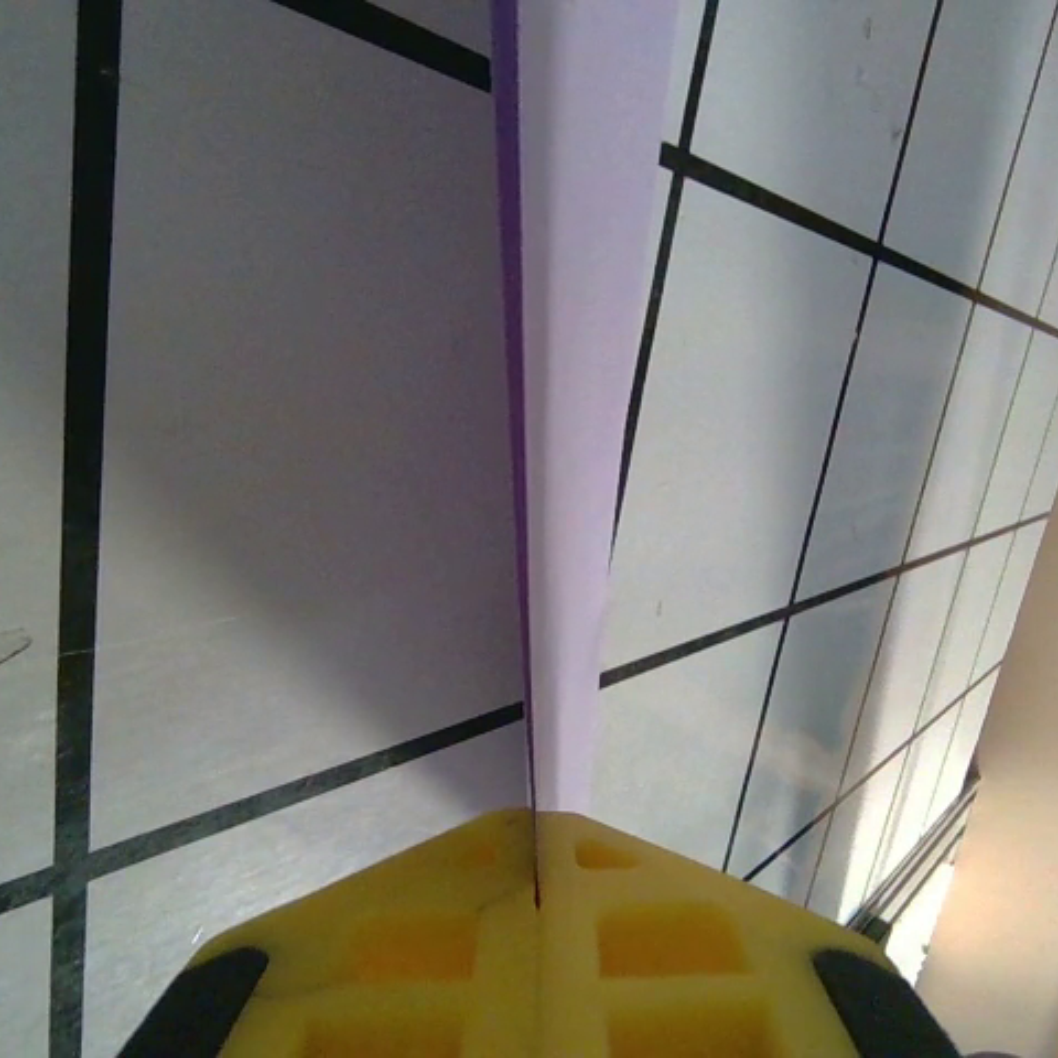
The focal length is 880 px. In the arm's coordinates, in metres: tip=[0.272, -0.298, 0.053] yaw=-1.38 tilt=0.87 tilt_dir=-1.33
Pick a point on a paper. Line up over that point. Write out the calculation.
Paper: pixel (580, 333)
Spot straight below the gripper: (285, 703)
Offset right in the image ~ 0.060 m
Offset up in the image ~ 0.041 m
Image right, in the arm's axes = (cos(yaw), sin(yaw)) = (cos(-1.38), sin(-1.38)) = (0.190, -0.982)
Image up, in the arm's axes = (-sin(yaw), cos(yaw)) = (0.982, 0.190)
Move = offset right * image right + offset up * image up = 0.060 * (0.190, -0.982) + 0.041 * (0.982, 0.190) = (0.052, -0.051) m
Goal = tip + move = (0.272, -0.298) + (0.052, -0.051) = (0.324, -0.349) m
Distance to move = sqrt(0.052**2 + (-0.051)**2) = 0.073 m
Already lined up (within 0.02 m)? 0.073 >= 0.02, so no
